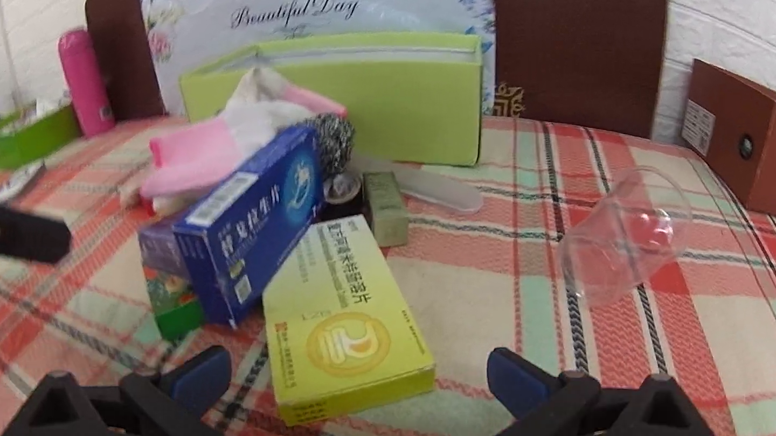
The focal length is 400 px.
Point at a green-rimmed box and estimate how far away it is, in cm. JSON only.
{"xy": [43, 137], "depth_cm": 49.5}
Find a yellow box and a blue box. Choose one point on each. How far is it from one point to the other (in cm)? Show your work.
Yellow box: pixel (348, 349), depth ≈ 16.4 cm
Blue box: pixel (235, 239), depth ≈ 16.6 cm
Gap across the image ≈ 6.7 cm
Depth gap = 16.6 − 16.4 = 0.2 cm
Distance = √(gap across the image² + depth gap²) = √(6.7² + 0.2²) = 6.7 cm
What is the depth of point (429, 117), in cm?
30.0
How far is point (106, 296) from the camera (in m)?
0.229
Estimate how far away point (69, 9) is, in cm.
50.3
